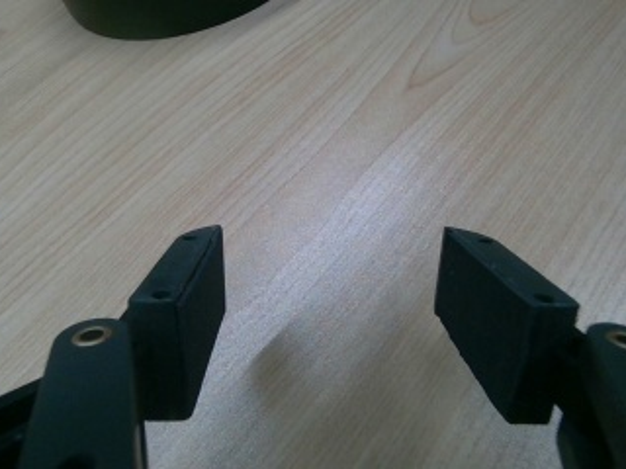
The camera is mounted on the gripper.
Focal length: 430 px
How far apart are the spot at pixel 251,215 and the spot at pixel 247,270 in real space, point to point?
2.1 centimetres.
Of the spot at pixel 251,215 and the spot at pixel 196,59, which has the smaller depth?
The spot at pixel 251,215.
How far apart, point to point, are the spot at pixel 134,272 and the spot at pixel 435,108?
12.1 centimetres.
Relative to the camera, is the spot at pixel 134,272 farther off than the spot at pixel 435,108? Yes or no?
No.
